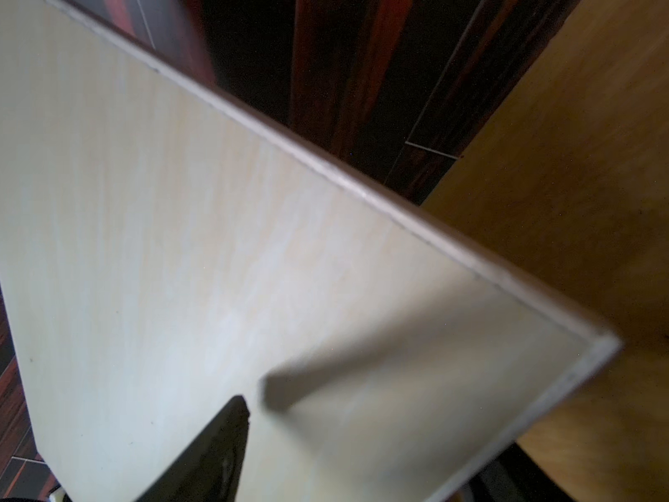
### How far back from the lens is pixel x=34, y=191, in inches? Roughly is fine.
5 inches

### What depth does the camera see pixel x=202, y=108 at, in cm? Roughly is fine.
7 centimeters

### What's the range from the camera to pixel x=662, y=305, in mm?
75 millimeters

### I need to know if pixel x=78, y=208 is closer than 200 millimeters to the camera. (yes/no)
yes

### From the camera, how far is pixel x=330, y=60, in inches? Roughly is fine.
8 inches

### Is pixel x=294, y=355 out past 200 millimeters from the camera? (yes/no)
no

